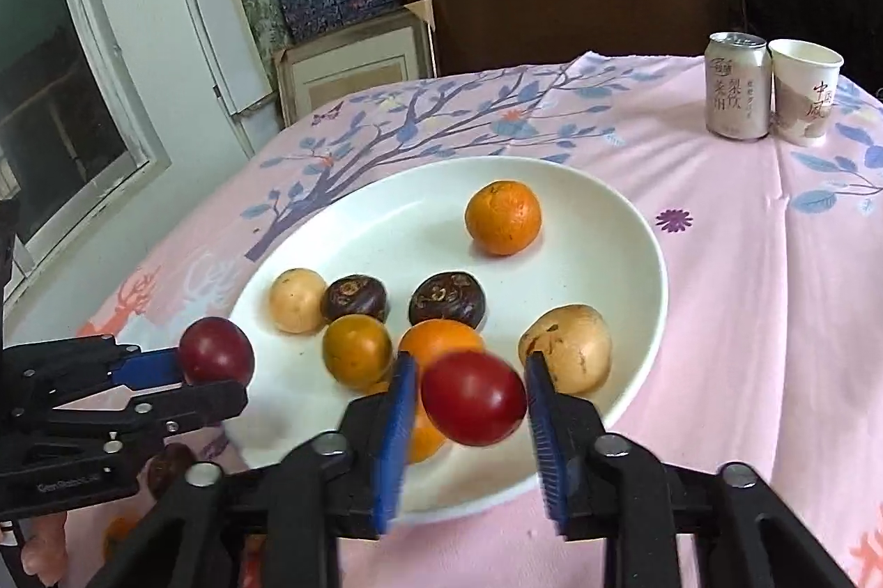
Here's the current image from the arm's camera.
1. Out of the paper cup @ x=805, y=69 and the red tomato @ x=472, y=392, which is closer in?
The red tomato
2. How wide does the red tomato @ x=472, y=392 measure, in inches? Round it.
1 in
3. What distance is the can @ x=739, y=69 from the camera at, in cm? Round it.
28 cm
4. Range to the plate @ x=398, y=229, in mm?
314 mm
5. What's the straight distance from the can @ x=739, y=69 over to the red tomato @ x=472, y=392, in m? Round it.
0.34 m
